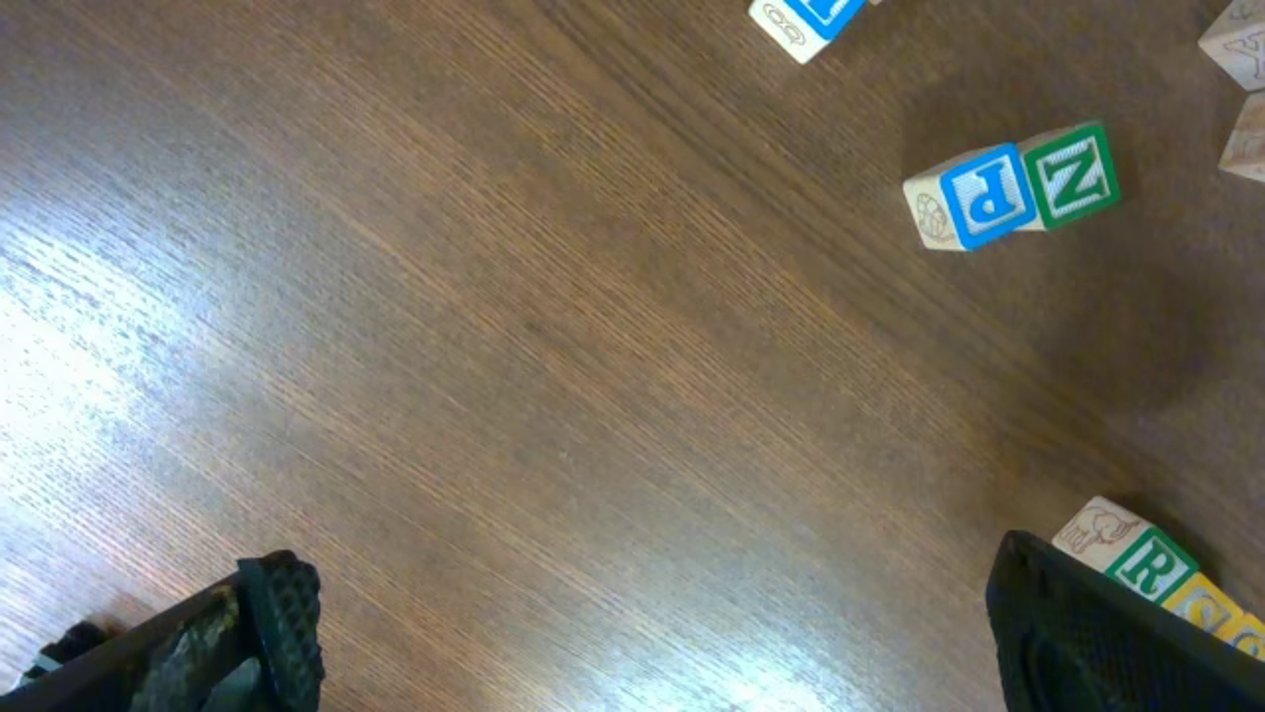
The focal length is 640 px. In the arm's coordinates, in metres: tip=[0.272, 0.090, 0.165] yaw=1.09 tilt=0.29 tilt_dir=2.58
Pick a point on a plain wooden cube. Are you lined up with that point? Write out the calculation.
Plain wooden cube: pixel (1232, 42)
Going straight down, the gripper lands at: (619, 369)
Gap right in the picture: about 0.234 m
Gap up in the picture: about 0.129 m
Picture right, in the arm's axes = (cos(yaw), sin(yaw)) = (cos(1.09), sin(1.09)) = (0.462, 0.887)
Picture up, in the arm's axes = (-sin(yaw), cos(yaw)) = (-0.887, 0.462)
Move = gap right * picture right + gap up * picture up = 0.234 * (0.462, 0.887) + 0.129 * (-0.887, 0.462) = (-0.006, 0.267) m
Goal = tip + move = (0.272, 0.090) + (-0.006, 0.267) = (0.266, 0.357) m
Distance to move = sqrt((-0.006)^2 + 0.267^2) = 0.267 m
Lined up (within 0.02 m)? 0.267 >= 0.02, so no
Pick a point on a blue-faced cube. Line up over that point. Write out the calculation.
Blue-faced cube: pixel (969, 198)
Going straight down, the gripper lands at: (619, 369)
Gap right in the picture: about 0.125 m
Gap up in the picture: about 0.069 m
Picture right, in the arm's axes = (cos(yaw), sin(yaw)) = (cos(1.09), sin(1.09)) = (0.462, 0.887)
Picture up, in the arm's axes = (-sin(yaw), cos(yaw)) = (-0.887, 0.462)
Move = gap right * picture right + gap up * picture up = 0.125 * (0.462, 0.887) + 0.069 * (-0.887, 0.462) = (-0.003, 0.143) m
Goal = tip + move = (0.272, 0.090) + (-0.003, 0.143) = (0.269, 0.233) m
Distance to move = sqrt((-0.003)^2 + 0.143^2) = 0.143 m
Already lined up (within 0.02 m)? 0.143 >= 0.02, so no
